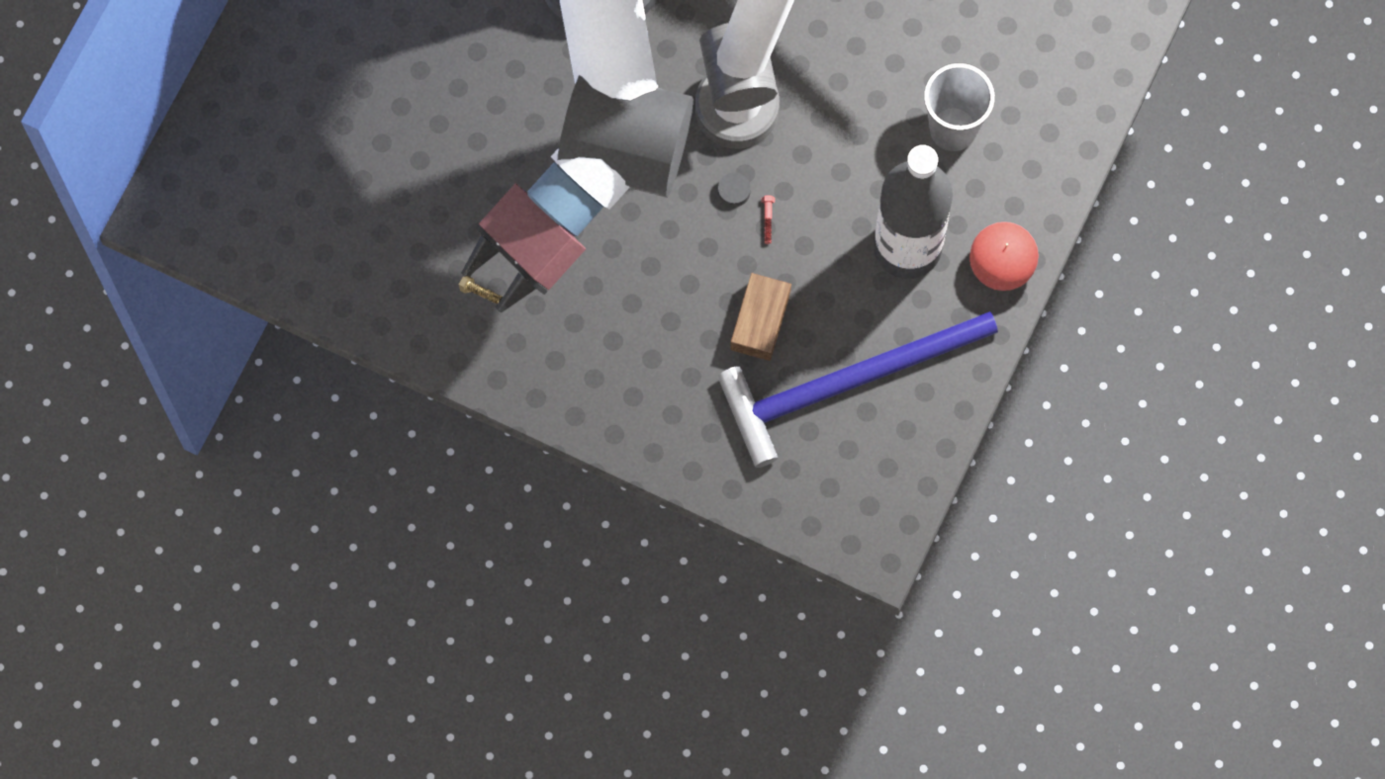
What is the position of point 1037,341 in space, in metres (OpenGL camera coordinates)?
(0.465, 0.065, -5.348)

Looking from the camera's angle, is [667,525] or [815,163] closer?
[815,163]

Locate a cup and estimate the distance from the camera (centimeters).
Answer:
[958,105], 443.0 centimeters

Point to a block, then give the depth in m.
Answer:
(761,316), 4.343 m

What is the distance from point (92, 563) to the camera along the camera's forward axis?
5.267 meters

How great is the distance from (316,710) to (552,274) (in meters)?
1.262

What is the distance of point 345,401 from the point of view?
5326 millimetres

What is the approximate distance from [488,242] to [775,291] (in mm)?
360

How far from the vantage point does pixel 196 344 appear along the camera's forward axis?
503.5 centimetres

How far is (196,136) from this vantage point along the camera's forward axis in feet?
14.548

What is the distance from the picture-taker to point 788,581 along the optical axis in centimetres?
526.0

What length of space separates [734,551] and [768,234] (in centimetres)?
96.0

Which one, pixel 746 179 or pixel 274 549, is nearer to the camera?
pixel 746 179

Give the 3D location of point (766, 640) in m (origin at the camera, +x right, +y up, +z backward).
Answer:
(0.097, -0.332, -5.239)

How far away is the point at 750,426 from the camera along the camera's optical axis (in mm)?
4317

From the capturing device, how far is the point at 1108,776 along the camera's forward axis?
17.029 ft

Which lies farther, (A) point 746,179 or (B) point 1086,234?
(B) point 1086,234

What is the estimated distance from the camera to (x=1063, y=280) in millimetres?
5371

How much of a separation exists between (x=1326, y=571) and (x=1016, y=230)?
1125mm
